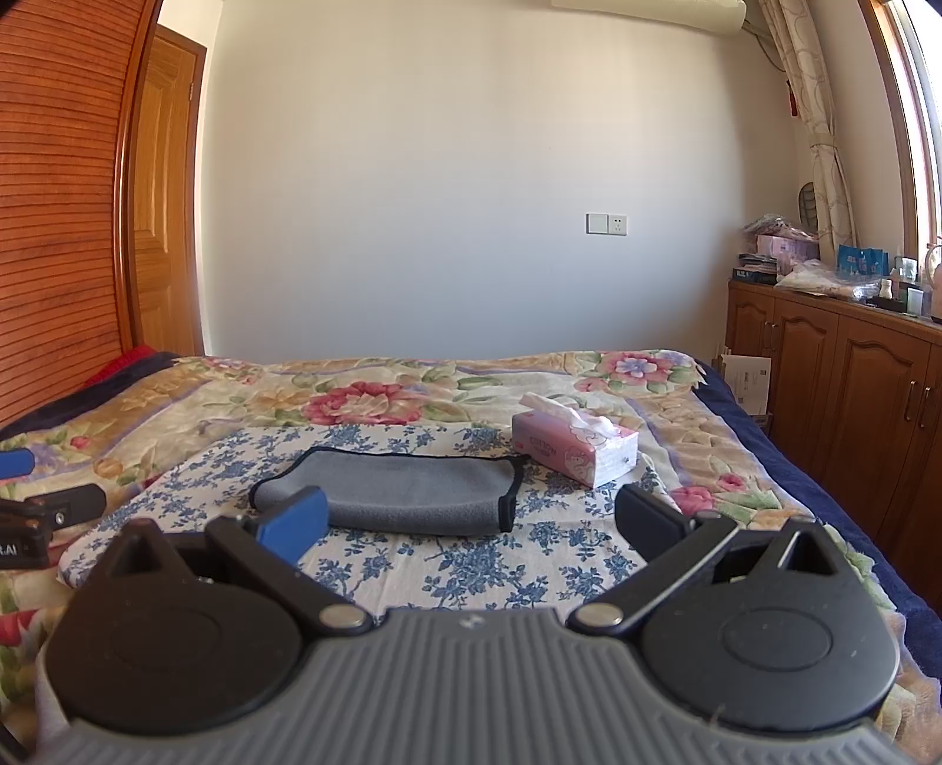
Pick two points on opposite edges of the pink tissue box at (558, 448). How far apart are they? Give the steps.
Actual size ≈ 17.0 cm
Edge pixels: (513, 440), (636, 462)
Apparent size = √((636 - 513)² + (462 - 440)²) = 125 px
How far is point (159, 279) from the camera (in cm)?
152.3
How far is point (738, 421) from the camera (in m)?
0.723
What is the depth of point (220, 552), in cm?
7.1
